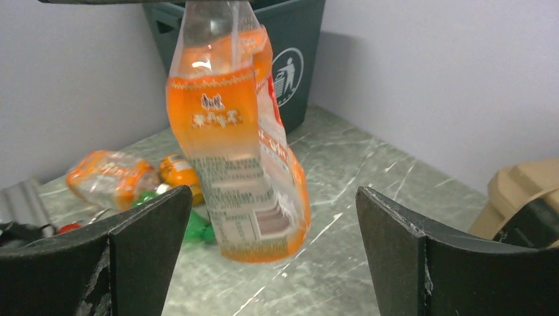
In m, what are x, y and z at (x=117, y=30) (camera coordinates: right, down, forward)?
(-0.354, -0.266, 0.597)

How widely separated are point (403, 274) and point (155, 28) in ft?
1.975

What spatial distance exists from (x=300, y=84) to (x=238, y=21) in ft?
1.833

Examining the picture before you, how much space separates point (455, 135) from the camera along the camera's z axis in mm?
630

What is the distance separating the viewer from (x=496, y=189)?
0.413m

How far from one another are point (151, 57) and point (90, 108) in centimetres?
17.9

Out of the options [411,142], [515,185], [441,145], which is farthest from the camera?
[411,142]

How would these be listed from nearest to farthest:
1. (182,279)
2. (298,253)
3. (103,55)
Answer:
(182,279) < (298,253) < (103,55)

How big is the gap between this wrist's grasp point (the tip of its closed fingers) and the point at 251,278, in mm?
385

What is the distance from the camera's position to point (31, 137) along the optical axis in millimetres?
584

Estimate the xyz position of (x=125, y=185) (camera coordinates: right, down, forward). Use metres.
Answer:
(-0.304, 0.056, 0.542)

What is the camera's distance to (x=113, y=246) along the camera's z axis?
0.083m

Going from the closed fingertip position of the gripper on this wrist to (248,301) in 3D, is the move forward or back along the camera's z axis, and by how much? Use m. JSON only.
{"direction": "forward", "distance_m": 0.306}

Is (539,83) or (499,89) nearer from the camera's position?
(539,83)

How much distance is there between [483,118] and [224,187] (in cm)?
62.2

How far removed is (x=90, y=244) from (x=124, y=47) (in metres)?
0.680

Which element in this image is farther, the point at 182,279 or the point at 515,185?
the point at 182,279

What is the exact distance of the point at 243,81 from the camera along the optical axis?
121mm

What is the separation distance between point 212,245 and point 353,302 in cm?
26.3

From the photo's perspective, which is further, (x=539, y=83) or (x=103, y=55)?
(x=103, y=55)

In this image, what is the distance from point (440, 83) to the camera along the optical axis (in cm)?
60.7

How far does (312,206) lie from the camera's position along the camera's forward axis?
59.6cm

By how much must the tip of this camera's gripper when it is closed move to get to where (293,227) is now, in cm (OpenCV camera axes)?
(1.1, 2.4, 2.4)

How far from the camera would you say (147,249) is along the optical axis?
10.3cm

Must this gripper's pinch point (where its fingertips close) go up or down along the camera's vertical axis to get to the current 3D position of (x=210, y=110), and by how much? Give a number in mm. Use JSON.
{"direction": "up", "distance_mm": 39}

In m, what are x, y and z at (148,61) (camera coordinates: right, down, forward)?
(-0.325, -0.228, 0.678)

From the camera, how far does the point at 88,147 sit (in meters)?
0.676
